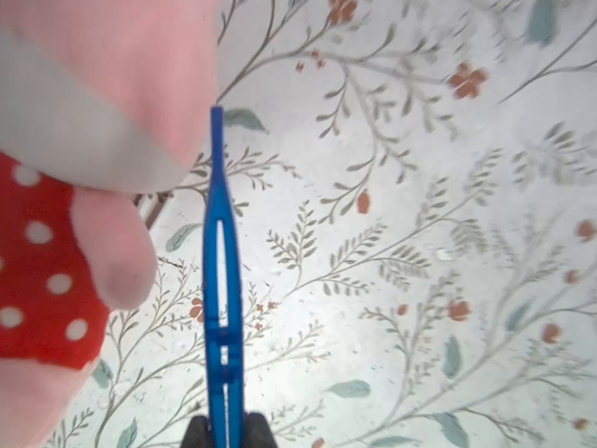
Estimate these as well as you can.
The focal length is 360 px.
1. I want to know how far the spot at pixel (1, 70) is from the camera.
about 95 mm
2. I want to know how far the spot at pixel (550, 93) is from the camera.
about 224 mm
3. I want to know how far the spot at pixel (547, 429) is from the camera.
about 246 mm
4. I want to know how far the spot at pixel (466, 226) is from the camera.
about 222 mm
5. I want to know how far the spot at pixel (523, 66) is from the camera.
about 219 mm
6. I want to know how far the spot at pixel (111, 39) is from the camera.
about 98 mm
